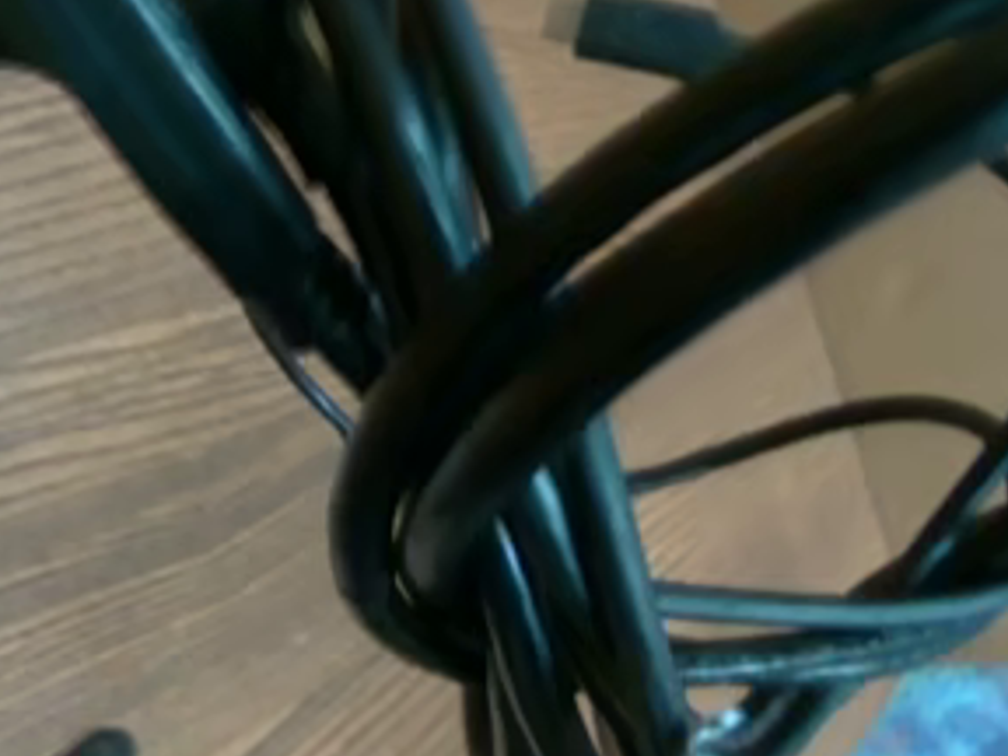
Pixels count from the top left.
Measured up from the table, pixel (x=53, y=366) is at 0 inches.
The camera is 15 inches above the table.
